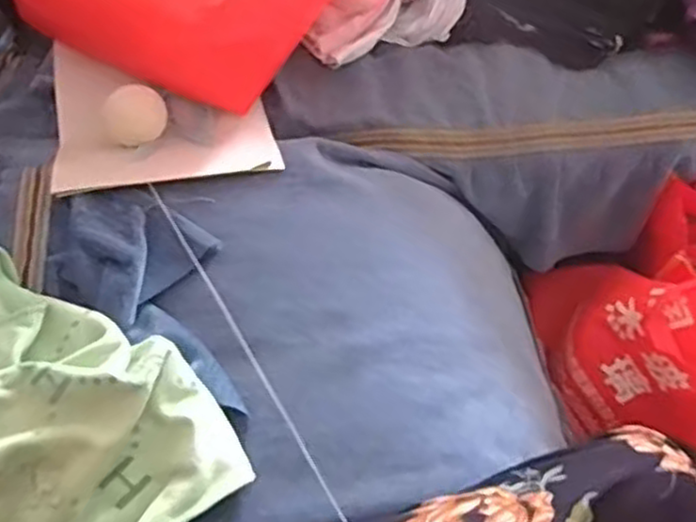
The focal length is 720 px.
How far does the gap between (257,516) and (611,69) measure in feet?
1.822

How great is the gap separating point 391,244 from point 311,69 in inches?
9.08

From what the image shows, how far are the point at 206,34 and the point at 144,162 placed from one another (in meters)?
0.122

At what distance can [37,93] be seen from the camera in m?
0.681

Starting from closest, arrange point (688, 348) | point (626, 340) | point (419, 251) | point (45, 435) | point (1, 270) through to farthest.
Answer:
point (45, 435) → point (1, 270) → point (419, 251) → point (688, 348) → point (626, 340)

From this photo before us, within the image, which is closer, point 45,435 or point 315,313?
point 45,435

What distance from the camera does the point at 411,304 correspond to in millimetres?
599

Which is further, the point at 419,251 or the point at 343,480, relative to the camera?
the point at 419,251

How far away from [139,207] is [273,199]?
110 millimetres

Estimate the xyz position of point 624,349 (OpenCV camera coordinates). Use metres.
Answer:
(0.290, 0.089, 0.775)

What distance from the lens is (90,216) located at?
578 millimetres

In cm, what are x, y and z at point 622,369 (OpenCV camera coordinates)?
(29.0, 11.0, 78.2)

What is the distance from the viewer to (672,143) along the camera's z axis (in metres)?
0.718

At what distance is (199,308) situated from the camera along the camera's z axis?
1.866 ft

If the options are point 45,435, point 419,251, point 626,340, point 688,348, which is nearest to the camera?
point 45,435

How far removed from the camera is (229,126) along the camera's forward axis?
0.682 m

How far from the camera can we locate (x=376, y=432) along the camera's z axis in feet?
1.786

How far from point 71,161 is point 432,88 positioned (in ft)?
1.166

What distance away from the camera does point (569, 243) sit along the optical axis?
82.3 cm

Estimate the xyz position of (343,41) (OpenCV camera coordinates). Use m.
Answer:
(-0.004, -0.231, 0.734)

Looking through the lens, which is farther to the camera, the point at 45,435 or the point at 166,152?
the point at 166,152

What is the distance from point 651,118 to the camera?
2.359 feet

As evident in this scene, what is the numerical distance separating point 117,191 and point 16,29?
31.4 centimetres
